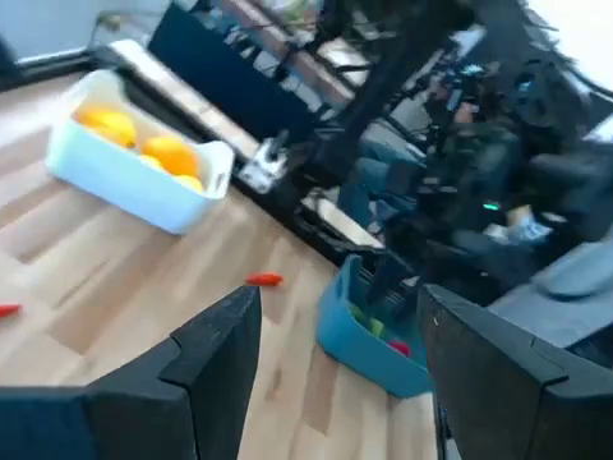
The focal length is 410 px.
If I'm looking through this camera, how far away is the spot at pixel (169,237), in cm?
51.5

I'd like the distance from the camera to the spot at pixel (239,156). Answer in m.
0.725

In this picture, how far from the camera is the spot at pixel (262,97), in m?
1.613

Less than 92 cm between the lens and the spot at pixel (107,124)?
yes

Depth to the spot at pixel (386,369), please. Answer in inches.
21.6

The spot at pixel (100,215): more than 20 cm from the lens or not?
yes

